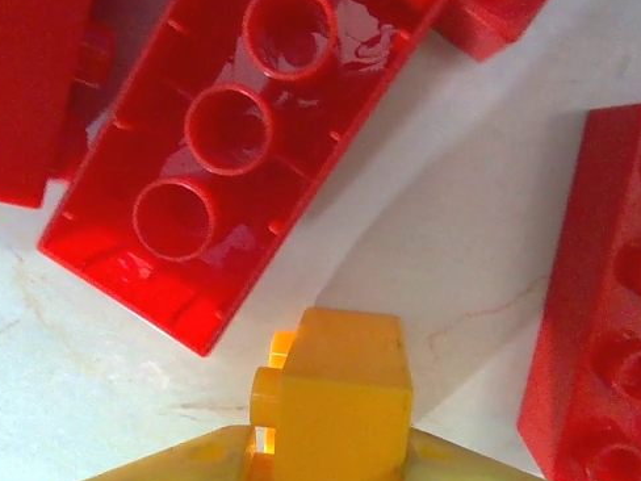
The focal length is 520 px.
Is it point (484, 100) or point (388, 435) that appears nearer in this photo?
point (388, 435)

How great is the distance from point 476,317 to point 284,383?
0.045 metres

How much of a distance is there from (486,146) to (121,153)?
0.062 metres

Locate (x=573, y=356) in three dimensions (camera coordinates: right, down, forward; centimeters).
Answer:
(4.2, 1.9, 8.4)

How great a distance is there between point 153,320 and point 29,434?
0.060 meters

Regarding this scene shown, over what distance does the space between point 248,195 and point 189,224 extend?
1.0 centimetres

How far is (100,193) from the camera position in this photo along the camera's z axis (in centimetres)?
7.7

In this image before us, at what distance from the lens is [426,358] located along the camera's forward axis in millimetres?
103

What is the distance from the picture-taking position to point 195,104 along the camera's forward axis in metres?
0.073

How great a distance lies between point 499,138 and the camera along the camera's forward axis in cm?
9.4

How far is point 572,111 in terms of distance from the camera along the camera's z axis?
0.092m

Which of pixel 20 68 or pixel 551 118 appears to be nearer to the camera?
pixel 20 68

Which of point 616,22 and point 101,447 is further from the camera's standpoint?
point 101,447

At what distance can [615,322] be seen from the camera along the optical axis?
0.078 m

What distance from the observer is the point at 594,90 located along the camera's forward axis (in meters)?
0.091

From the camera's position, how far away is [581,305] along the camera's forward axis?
84 millimetres

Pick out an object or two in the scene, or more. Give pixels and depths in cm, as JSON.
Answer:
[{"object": "small yellow-orange brick", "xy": [336, 393], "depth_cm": 7.2}]

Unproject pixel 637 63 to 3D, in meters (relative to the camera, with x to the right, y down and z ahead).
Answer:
(0.054, -0.030, 0.090)
